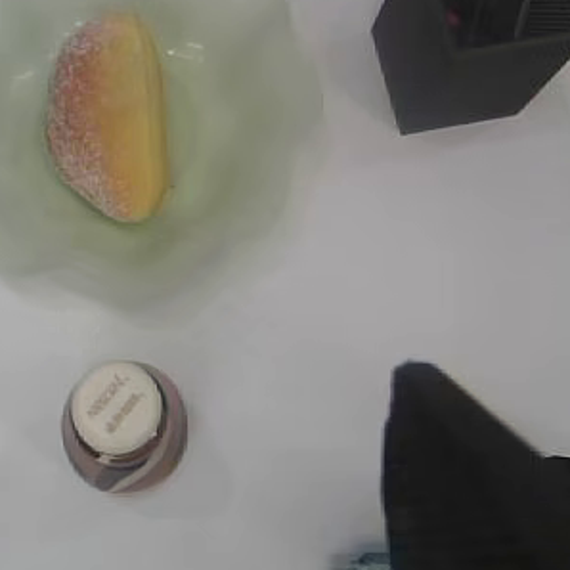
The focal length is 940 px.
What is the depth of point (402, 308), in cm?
51.5
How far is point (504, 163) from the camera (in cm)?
54.3
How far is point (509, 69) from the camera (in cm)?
47.6
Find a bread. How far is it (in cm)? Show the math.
Location: (106, 96)
Edges: (98, 20), (112, 219)
Size in pixels = sqrt((112 - 98)^2 + (219 - 20)^2) = 199 px
Actual size ≈ 10.7 cm
Depth = focal length * actual size / size in pixels = 940 * 10.7 / 199 = 50.5 cm
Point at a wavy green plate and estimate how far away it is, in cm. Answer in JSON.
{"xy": [241, 83], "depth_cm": 53.8}
